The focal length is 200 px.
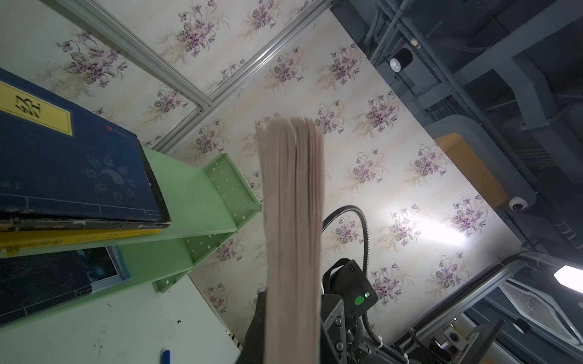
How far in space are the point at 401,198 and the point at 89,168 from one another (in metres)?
0.81

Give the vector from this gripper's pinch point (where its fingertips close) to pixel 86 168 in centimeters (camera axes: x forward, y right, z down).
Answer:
(11.4, -20.3, -6.2)

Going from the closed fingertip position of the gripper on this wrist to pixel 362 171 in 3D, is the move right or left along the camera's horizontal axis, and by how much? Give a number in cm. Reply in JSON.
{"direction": "right", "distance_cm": 27.2}

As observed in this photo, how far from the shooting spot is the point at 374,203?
73.9 cm

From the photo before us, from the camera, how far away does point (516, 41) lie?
1516mm

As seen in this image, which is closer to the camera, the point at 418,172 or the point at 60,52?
the point at 60,52

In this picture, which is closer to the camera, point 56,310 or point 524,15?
point 56,310

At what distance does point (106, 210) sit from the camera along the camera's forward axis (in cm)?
20.1

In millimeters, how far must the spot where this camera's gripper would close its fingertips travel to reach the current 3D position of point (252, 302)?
782

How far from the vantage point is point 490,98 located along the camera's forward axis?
6.713 ft

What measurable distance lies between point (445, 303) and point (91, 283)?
0.96 meters

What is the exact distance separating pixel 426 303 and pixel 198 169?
0.86 meters

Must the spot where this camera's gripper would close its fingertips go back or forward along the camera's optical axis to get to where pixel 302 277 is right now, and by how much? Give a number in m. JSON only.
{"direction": "back", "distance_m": 0.025}

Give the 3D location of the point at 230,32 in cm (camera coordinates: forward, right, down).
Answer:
(59.3, -16.6, -39.9)

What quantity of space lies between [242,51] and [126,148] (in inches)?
21.42

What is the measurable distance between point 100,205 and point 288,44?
2.485 feet

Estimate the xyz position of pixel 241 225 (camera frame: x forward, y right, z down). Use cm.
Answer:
(53.7, -12.0, 11.3)

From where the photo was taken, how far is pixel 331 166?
0.75 metres

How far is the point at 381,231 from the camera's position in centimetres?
73.5

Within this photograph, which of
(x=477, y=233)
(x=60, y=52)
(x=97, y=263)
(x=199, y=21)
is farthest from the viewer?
(x=477, y=233)

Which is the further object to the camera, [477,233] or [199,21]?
[477,233]

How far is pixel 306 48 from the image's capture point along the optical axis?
750 millimetres

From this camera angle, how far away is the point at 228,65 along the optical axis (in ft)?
2.25

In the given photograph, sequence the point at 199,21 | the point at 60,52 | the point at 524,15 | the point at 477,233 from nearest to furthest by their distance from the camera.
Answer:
1. the point at 60,52
2. the point at 199,21
3. the point at 477,233
4. the point at 524,15

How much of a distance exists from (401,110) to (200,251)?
787 mm

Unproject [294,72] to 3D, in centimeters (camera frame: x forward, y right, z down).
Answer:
(75.5, 2.7, -37.0)

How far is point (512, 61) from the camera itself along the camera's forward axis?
1602mm
